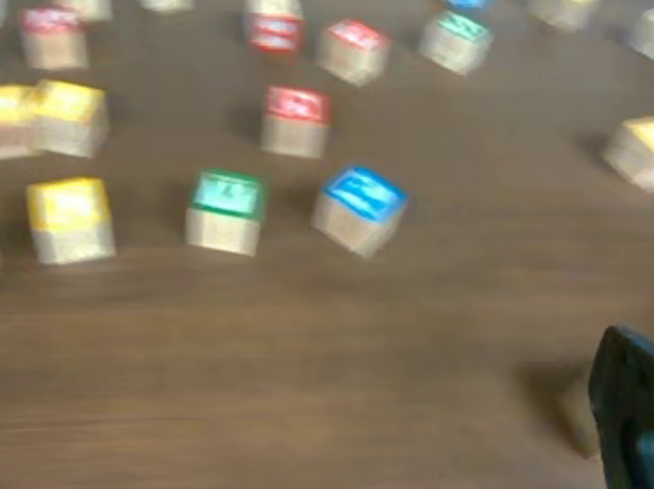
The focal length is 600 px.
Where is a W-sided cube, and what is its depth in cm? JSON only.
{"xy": [227, 208], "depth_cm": 30.6}
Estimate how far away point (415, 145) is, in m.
0.400
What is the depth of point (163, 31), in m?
0.464
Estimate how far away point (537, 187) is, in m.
0.383
